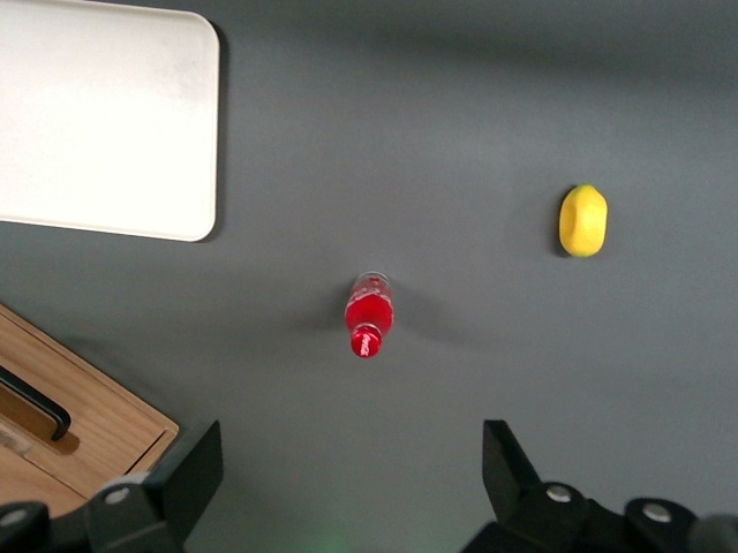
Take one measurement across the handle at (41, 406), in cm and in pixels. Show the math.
Actual size ≈ 9.4 cm
Endpoints: (10, 371), (65, 432)
Size in pixels = sqrt((65 - 10)^2 + (432 - 371)^2) = 82 px
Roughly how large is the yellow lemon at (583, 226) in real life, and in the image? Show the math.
Actual size ≈ 8.6 cm
Endpoints: (583, 184), (583, 256)
Size in pixels = 256 - 184 = 72 px
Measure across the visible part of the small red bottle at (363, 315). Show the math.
Actual size ≈ 5.1 cm
Endpoints: (345, 315), (392, 315)
Size in pixels = 392 - 345 = 47 px
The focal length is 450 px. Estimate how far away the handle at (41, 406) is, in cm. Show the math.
Depth = focal length * actual size / size in pixels = 450 * 9.4 / 82 = 51.6 cm
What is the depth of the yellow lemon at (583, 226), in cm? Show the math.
Depth = focal length * actual size / size in pixels = 450 * 8.6 / 72 = 53.8 cm
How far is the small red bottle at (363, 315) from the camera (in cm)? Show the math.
Depth = focal length * actual size / size in pixels = 450 * 5.1 / 47 = 48.8 cm
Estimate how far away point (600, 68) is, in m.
0.52
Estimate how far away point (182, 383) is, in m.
0.64
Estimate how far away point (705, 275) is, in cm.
57.9
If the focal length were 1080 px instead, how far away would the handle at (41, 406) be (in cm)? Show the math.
Depth = focal length * actual size / size in pixels = 1080 * 9.4 / 82 = 123.8 cm
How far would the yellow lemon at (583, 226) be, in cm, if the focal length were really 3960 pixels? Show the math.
Depth = focal length * actual size / size in pixels = 3960 * 8.6 / 72 = 473.0 cm
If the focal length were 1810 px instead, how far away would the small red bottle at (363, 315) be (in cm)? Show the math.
Depth = focal length * actual size / size in pixels = 1810 * 5.1 / 47 = 196.4 cm
